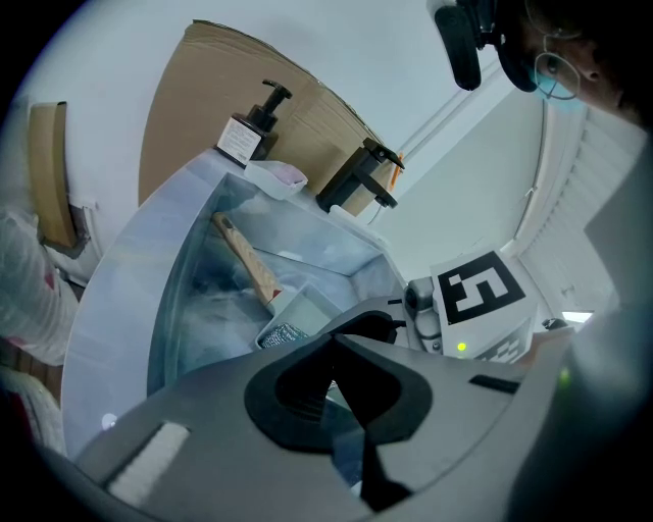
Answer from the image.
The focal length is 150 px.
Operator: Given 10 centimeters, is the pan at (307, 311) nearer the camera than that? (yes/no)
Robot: No
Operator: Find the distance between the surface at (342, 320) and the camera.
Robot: Around 16.7 centimeters
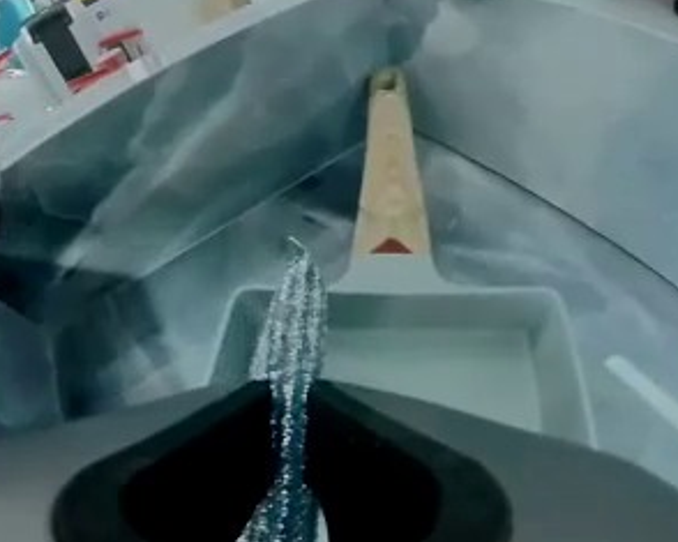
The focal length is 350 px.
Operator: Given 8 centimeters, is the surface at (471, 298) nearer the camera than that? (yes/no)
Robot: No
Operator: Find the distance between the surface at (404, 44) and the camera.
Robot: Around 22.6 centimeters
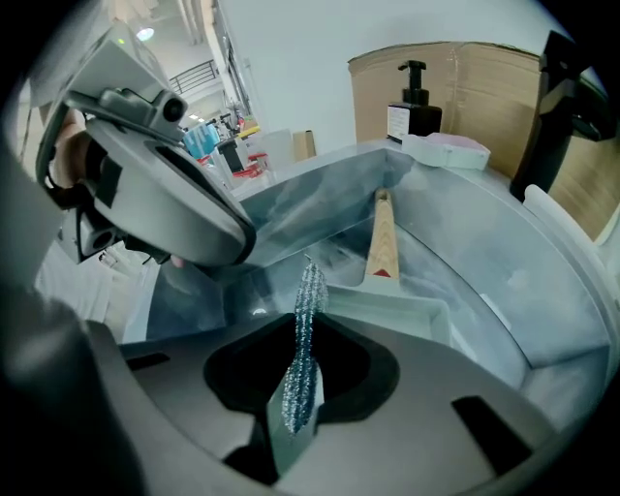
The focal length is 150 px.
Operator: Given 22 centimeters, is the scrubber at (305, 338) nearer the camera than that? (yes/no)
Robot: Yes
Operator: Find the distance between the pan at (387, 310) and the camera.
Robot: Around 16.0 centimeters
